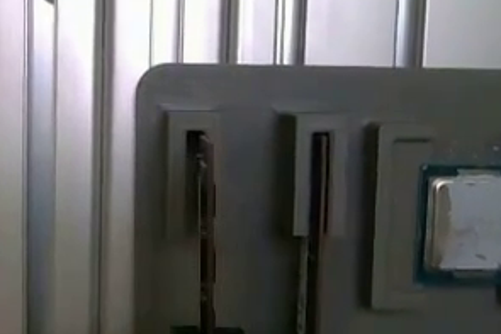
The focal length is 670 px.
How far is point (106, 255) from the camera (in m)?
0.218
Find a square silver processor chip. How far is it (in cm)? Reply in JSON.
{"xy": [479, 209], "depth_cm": 20.1}
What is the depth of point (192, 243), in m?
0.209
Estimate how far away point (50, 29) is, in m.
0.211
